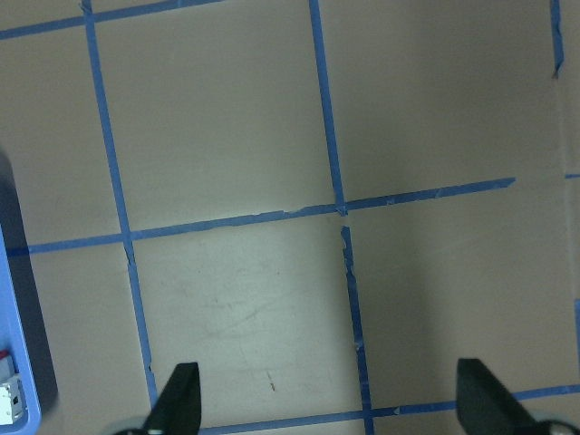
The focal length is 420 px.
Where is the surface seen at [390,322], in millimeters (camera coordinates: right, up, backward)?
(112, -118, -481)

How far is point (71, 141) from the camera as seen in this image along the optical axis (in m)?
0.49

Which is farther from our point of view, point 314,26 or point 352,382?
point 352,382

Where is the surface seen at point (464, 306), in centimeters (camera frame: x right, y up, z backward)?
(19.4, -9.9, -47.4)

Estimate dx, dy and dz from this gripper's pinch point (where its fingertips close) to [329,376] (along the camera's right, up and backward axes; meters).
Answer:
(0.031, -0.126, -0.331)

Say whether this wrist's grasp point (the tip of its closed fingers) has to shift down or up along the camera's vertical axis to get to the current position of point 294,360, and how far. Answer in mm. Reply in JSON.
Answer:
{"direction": "down", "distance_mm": 108}

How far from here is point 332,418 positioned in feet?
1.62

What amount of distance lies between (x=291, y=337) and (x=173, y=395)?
37.9cm

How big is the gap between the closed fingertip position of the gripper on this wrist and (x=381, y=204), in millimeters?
331

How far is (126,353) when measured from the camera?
1.658 feet

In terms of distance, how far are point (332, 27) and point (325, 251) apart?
247mm

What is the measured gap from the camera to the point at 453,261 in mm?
471

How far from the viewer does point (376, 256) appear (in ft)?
1.56

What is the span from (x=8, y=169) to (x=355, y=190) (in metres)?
0.41

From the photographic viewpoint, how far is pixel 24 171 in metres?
0.49

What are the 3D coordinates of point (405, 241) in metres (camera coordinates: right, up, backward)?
(0.127, -0.025, -0.472)

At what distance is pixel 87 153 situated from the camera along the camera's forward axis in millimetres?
488

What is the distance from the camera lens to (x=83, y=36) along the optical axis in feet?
1.57

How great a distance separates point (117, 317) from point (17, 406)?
0.512 feet

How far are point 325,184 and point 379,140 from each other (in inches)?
2.98

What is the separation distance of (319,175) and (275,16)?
7.10 inches

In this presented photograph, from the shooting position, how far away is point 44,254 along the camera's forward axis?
50.2 centimetres

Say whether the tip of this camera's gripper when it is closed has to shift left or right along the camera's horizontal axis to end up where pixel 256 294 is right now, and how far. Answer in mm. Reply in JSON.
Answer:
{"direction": "left", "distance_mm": 54}
